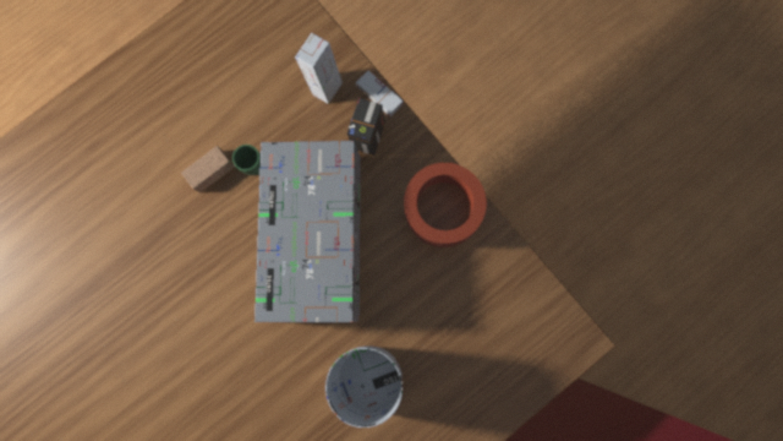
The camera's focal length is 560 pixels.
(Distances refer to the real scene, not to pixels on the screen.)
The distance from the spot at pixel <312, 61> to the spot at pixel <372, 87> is 13.1 cm.
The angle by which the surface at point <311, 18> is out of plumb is 90°.
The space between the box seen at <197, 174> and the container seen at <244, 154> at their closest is 0.9 cm.
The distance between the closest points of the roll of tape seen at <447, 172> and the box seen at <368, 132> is 7.1 cm.
